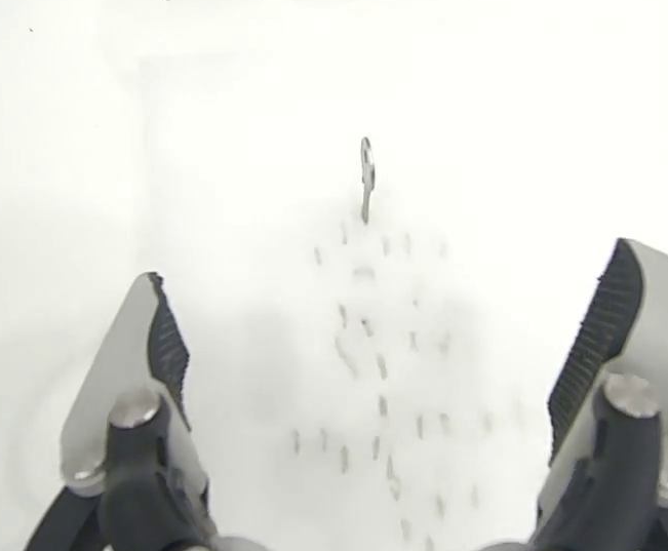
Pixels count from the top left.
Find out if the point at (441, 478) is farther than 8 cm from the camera yes
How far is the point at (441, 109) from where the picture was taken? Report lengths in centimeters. About 19.7 cm from the camera.
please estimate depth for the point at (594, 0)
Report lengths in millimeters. Looks like 208 mm.
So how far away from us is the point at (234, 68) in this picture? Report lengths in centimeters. About 19.2 cm.
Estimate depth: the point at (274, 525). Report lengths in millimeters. Depth: 176 mm.
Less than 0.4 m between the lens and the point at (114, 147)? yes
